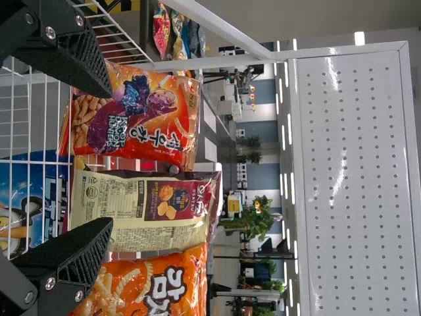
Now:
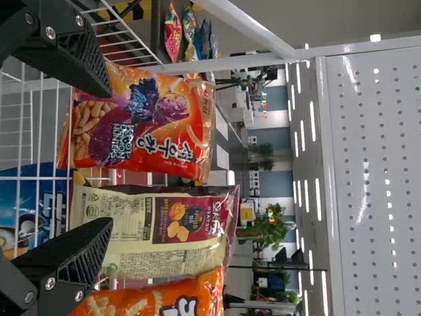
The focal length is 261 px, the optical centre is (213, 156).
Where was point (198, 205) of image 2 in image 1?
[184, 188]
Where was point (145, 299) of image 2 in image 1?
[138, 269]
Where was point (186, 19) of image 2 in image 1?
[174, 13]
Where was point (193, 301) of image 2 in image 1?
[180, 271]
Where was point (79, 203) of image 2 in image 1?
[80, 185]
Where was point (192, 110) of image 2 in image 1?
[179, 105]
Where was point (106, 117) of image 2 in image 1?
[103, 110]
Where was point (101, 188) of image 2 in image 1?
[99, 172]
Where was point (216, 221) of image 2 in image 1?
[200, 202]
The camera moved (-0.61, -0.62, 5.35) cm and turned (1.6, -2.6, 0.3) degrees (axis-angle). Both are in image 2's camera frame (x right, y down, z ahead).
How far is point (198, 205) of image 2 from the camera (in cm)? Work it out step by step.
In image 1: (184, 188)
Lens distortion: small
Without the rotation = (184, 188) rotated by (-1.6, 2.6, -0.3) degrees = (196, 195)
Parallax in y = 195 - 205 = -10 px
Pixels from centre = 195 - 156 = 39 px
Depth = (focal length * move down - pixels from centre * move ahead) / parallax = (261 * (-0.62) - 39 * 5.35) / (-10) = (-161.82 - 208.65) / (-10) = -370.47 / (-10) = 37.0 cm
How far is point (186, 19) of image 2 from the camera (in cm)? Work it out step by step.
In image 1: (174, 13)
Lens distortion: small
Without the rotation = (174, 13) rotated by (-1.6, 2.6, -0.3) degrees = (186, 23)
Parallax in y = 23 - 19 = 4 px, too small to triangulate
Depth by eye ~ 146.6 cm
